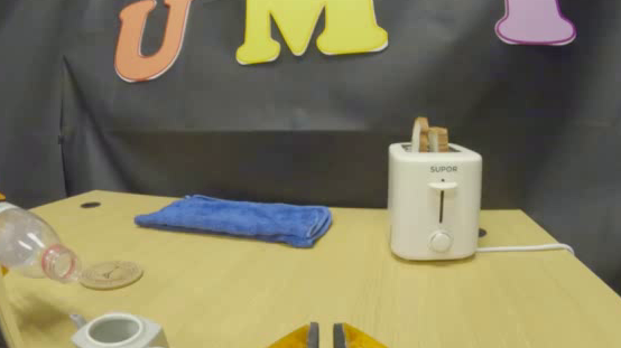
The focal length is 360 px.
If one arm comes in from the left edge of the photo and another from the right, which arm is farther from the white toaster, left or right?
(A) left (B) right
A
Is the claim 'the white toaster is not on the right side of the photo' correct?
(A) yes (B) no
B
